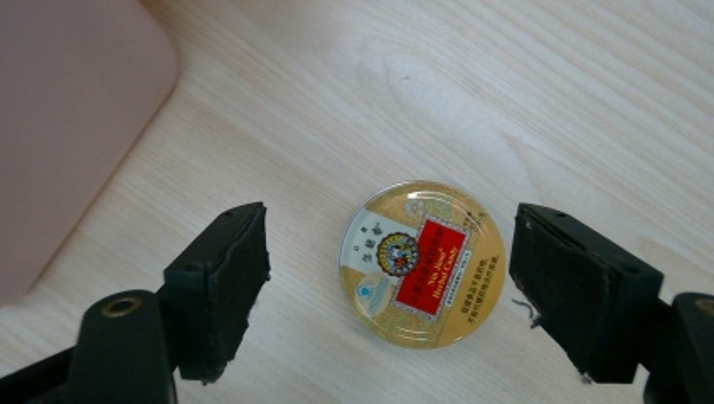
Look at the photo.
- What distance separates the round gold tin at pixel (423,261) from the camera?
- 6.0 inches
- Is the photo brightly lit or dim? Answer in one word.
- Dim
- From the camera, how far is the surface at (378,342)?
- 6.8 inches
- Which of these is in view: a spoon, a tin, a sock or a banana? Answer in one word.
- Tin
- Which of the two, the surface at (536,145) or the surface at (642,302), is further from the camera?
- the surface at (536,145)
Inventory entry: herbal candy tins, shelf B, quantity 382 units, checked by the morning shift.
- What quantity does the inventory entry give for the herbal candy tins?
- 382 units
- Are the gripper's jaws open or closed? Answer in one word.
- Open
